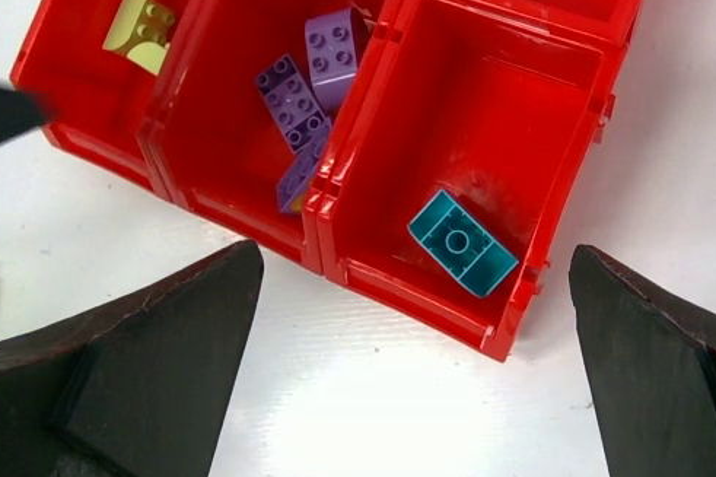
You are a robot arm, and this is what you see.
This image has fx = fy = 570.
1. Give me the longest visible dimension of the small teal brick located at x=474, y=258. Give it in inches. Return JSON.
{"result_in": 2.5}
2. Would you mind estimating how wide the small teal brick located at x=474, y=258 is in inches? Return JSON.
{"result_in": 1.3}
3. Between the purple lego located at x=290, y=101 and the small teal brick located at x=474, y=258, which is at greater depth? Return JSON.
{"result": "purple lego"}
